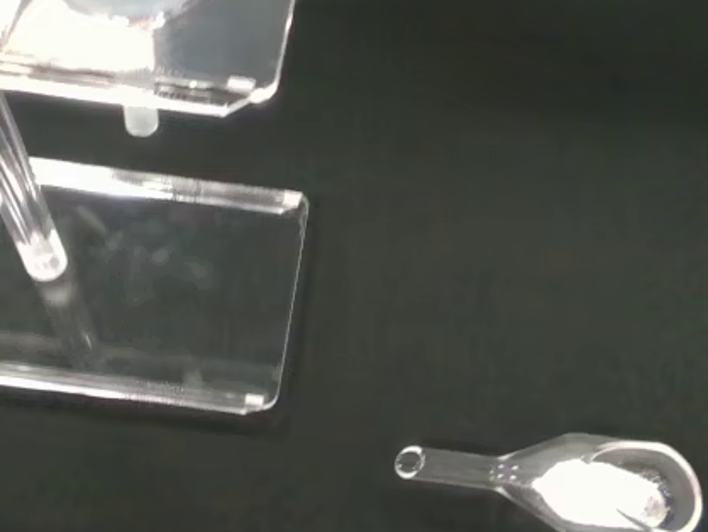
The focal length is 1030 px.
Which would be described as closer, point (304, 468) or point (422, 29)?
point (304, 468)

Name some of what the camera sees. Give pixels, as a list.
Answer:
- small clear glass scoop [576,483]

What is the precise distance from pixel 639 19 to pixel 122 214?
26.2 centimetres

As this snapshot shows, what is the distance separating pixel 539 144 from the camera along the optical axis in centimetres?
46.0

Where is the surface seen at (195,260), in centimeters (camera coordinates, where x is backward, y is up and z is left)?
(-42.0, 0.2, 6.5)

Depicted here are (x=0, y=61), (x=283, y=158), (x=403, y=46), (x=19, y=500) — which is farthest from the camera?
(x=403, y=46)

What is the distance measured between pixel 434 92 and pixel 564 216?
8.3 cm

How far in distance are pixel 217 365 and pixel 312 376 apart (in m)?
0.037

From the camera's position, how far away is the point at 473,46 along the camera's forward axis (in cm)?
48.4

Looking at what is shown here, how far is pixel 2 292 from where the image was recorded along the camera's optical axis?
0.407 metres

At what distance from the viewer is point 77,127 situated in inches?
17.64

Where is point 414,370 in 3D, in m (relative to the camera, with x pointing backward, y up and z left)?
(-0.405, -0.040, -0.023)

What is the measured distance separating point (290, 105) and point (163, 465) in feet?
0.560

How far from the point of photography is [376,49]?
18.87 inches

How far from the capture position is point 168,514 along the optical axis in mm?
372

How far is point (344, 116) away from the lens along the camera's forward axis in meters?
0.460

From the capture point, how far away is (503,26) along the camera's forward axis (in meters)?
0.491

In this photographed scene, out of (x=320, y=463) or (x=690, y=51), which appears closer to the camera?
(x=320, y=463)
